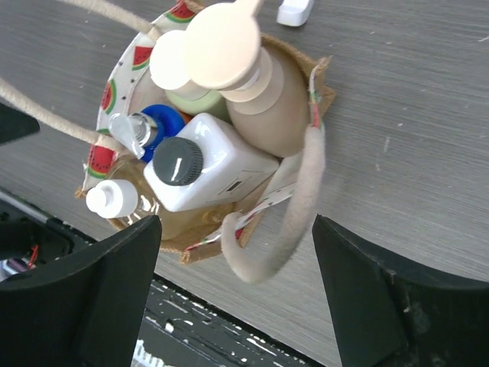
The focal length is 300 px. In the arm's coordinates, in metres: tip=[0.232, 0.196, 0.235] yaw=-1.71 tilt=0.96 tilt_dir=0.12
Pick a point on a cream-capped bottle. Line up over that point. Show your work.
Cream-capped bottle: pixel (194, 99)
Going straight down, the gripper lands at: (303, 208)
Offset right in the picture ≈ -0.069 m
Offset up in the picture ≈ 0.094 m
Picture right, in the arm's axes = (cos(yaw), sin(yaw)) = (cos(-1.71), sin(-1.71)) = (-0.139, -0.990)
Picture up, in the arm's axes = (-sin(yaw), cos(yaw)) = (0.990, -0.139)
Move = offset right × picture right + offset up × picture up = -0.069 × (-0.139, -0.990) + 0.094 × (0.990, -0.139) = (0.103, 0.055) m
Target = tip + move = (0.232, 0.196) + (0.103, 0.055) = (0.335, 0.251) m
Length of the move = √(0.103² + 0.055²) = 0.117 m
Lined up before moving (within 0.02 m)? 0.117 ≥ 0.02, so no
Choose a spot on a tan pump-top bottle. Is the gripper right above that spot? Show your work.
Tan pump-top bottle: pixel (260, 82)
Going straight down, the gripper lands at: (303, 208)
Offset right in the picture ≈ 0.001 m
Offset up in the picture ≈ 0.086 m
Picture right, in the arm's axes = (cos(yaw), sin(yaw)) = (cos(-1.71), sin(-1.71)) = (-0.139, -0.990)
Picture up, in the arm's axes = (-sin(yaw), cos(yaw)) = (0.990, -0.139)
Move = offset right × picture right + offset up × picture up = 0.001 × (-0.139, -0.990) + 0.086 × (0.990, -0.139) = (0.085, -0.013) m
Target = tip + move = (0.232, 0.196) + (0.085, -0.013) = (0.317, 0.183) m
Length of the move = √(0.085² + (-0.013)²) = 0.086 m
Lined up (within 0.02 m)? 0.086 ≥ 0.02, so no
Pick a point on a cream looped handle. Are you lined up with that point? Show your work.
Cream looped handle: pixel (252, 271)
Going straight down, the gripper lands at: (303, 208)
Offset right in the picture ≈ 0.005 m (measured parallel to the ground, though from here the point appears left of the landing spot)
Offset up in the picture ≈ -0.024 m
Picture right, in the arm's axes = (cos(yaw), sin(yaw)) = (cos(-1.71), sin(-1.71)) = (-0.139, -0.990)
Picture up, in the arm's axes = (-sin(yaw), cos(yaw)) = (0.990, -0.139)
Move = offset right × picture right + offset up × picture up = 0.005 × (-0.139, -0.990) + (-0.024) × (0.990, -0.139) = (-0.024, -0.002) m
Target = tip + move = (0.232, 0.196) + (-0.024, -0.002) = (0.208, 0.194) m
Length of the move = √((-0.024)² + (-0.002)²) = 0.024 m
Lined up (within 0.02 m)? 0.024 ≥ 0.02, so no
